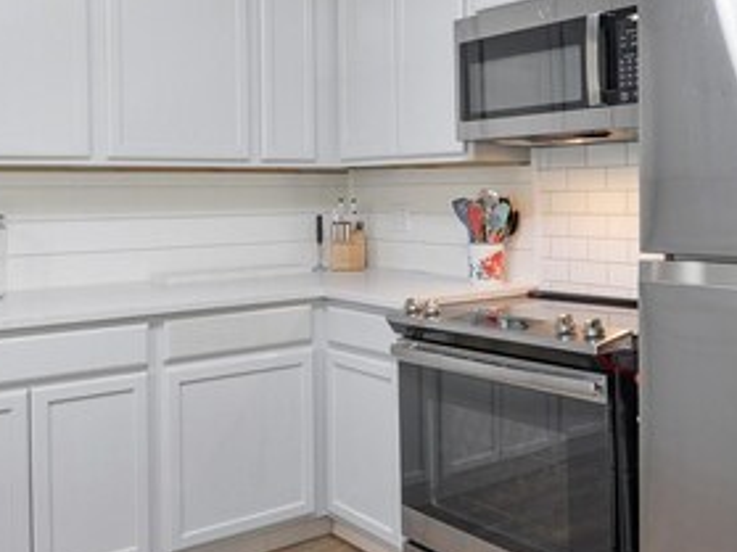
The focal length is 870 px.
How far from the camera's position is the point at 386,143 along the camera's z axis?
3260 millimetres

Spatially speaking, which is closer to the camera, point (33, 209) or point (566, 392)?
point (566, 392)

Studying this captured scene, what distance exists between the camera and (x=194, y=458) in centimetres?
283

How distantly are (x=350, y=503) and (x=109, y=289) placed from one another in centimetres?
113

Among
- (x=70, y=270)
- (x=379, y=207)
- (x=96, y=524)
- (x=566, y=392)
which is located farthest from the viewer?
(x=379, y=207)

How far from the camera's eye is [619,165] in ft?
9.05

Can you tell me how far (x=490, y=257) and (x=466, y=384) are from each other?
788 mm

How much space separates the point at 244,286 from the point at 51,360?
0.79 meters

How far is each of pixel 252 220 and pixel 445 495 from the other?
1558 mm

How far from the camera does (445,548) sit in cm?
254

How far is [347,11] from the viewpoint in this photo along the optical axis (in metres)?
3.44

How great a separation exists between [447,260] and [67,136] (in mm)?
1500

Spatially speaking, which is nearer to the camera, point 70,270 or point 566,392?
point 566,392

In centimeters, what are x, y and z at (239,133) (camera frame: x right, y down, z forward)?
(-49, -54, 324)

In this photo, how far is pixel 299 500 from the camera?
3.08 metres

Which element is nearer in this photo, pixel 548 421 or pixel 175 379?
pixel 548 421

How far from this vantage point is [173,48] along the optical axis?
10.0 feet

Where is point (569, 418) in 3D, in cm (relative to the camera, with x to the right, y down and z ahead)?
(48, 34, 215)

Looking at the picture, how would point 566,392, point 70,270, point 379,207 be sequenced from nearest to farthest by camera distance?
1. point 566,392
2. point 70,270
3. point 379,207

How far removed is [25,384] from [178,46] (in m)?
1.31

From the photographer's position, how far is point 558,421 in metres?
2.18

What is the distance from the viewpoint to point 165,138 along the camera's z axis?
306 centimetres

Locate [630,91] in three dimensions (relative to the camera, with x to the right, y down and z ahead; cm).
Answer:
(69, -49, 229)
